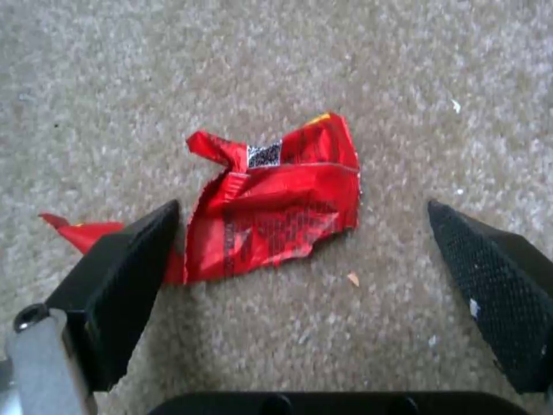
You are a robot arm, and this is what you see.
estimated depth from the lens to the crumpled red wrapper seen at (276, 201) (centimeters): 12.0
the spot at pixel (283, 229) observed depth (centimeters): 12.0
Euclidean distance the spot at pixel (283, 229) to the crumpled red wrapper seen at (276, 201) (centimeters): 0.9
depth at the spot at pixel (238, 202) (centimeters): 11.9
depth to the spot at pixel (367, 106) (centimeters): 14.5
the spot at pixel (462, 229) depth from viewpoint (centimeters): 9.7
